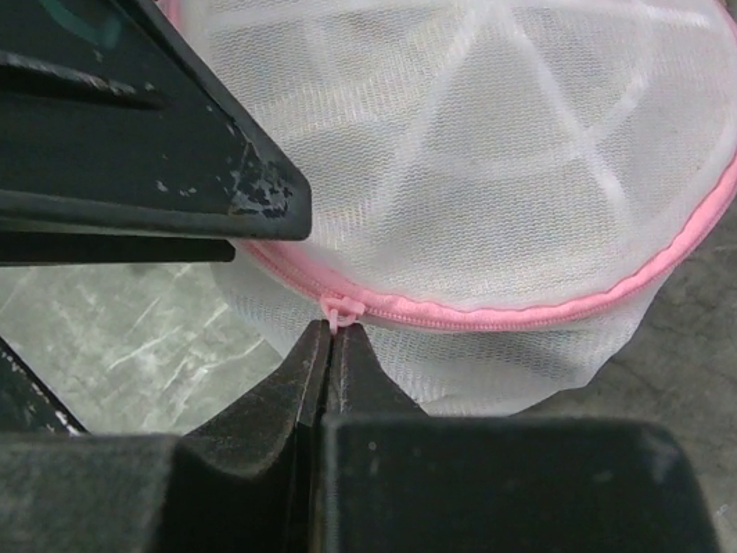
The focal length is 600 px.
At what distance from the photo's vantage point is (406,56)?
0.15 meters

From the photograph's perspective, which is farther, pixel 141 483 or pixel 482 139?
pixel 482 139

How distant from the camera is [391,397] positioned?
94 mm

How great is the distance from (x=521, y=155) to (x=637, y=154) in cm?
3.1

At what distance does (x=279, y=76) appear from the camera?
0.15 meters

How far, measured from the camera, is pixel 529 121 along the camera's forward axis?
0.485 ft

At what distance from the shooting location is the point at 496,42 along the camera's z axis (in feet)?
0.48

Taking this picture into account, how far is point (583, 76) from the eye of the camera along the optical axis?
150 mm

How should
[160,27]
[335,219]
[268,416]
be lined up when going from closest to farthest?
[268,416]
[160,27]
[335,219]

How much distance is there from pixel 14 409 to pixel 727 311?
1.182ft

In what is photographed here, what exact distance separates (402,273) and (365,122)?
0.04 m

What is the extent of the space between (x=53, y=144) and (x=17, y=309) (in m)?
0.32

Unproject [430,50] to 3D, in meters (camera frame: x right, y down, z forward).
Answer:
(0.015, -0.056, 0.148)

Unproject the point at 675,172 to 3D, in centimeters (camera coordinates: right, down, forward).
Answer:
(7.9, -2.7, 15.4)

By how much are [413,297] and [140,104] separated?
7.4 cm

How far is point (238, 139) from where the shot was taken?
117mm

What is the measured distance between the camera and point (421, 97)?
0.15 meters

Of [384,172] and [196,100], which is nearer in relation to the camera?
[196,100]

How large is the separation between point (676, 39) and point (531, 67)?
0.143 ft

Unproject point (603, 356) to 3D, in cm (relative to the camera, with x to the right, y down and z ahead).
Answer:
(6.6, 2.2, 17.0)

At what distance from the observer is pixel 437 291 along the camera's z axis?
14.7cm

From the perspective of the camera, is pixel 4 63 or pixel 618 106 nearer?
pixel 4 63

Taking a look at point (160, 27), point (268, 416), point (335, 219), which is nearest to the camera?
point (268, 416)
